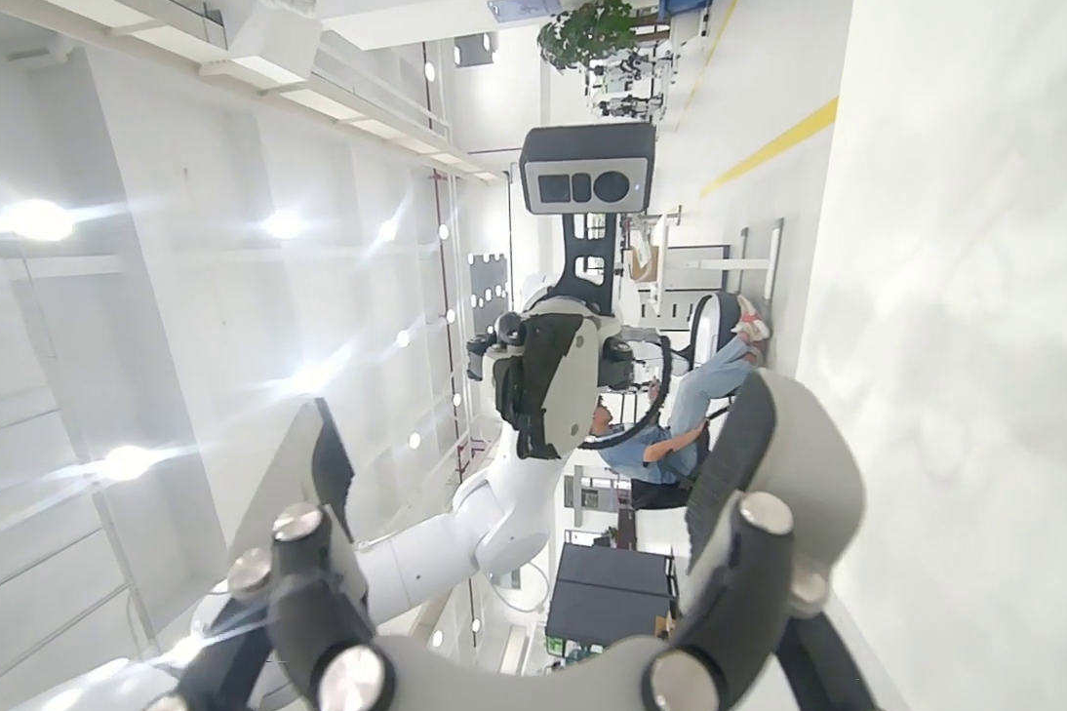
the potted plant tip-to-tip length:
1.1 m
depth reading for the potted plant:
4.7 m
